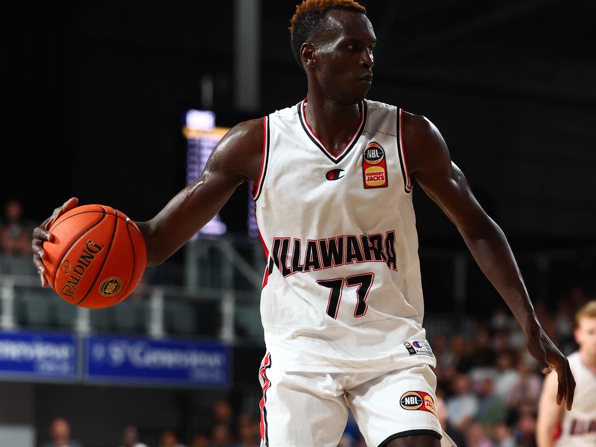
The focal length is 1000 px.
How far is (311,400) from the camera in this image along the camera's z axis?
3217 mm

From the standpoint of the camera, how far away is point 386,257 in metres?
3.32

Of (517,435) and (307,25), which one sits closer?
(307,25)

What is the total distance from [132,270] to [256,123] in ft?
2.20

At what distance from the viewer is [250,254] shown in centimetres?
1367

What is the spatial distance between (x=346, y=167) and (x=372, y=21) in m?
13.6

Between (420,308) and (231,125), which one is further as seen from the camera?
(231,125)

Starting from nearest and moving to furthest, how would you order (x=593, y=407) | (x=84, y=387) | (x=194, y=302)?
(x=593, y=407)
(x=194, y=302)
(x=84, y=387)

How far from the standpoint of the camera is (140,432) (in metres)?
16.4

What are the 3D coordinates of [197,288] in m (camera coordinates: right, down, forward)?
(-1.38, 0.89, 13.71)

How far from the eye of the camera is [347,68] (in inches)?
132

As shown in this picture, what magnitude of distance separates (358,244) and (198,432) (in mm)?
13677

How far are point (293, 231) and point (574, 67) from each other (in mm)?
19280

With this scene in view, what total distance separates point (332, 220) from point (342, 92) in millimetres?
442

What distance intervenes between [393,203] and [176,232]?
0.79 metres

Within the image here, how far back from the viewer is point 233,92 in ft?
63.4

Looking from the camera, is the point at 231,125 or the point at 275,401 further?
the point at 231,125

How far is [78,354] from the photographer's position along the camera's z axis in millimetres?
12656

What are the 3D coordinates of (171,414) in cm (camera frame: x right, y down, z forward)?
(-215, 325, 1702)

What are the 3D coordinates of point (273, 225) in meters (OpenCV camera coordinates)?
(-0.08, 0.01, 3.38)

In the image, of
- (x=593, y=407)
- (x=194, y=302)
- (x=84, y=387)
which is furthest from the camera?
(x=84, y=387)

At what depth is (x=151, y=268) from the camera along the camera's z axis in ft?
45.2

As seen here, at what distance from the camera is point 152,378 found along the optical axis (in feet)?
43.2
